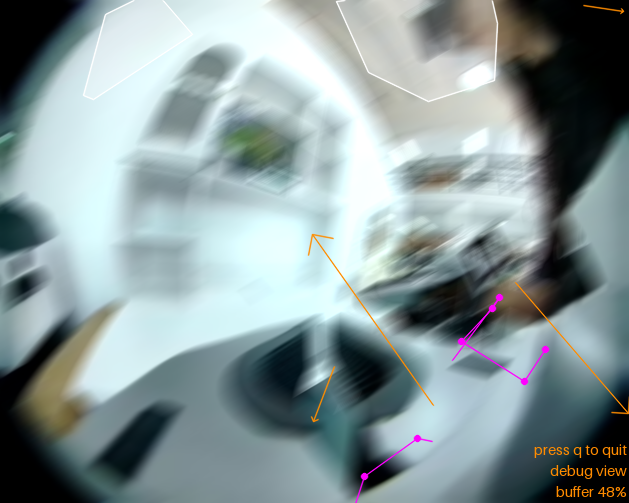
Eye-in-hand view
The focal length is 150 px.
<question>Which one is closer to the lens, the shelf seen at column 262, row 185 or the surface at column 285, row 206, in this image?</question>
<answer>shelf seen at column 262, row 185</answer>
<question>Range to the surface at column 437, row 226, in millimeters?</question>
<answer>4683</answer>
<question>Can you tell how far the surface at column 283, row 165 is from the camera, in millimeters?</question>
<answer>795</answer>
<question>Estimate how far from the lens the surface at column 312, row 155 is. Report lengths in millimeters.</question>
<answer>830</answer>
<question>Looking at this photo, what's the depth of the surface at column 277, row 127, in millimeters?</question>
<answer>583</answer>
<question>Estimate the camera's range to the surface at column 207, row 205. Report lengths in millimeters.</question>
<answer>623</answer>
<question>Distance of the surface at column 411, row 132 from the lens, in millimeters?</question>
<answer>3498</answer>
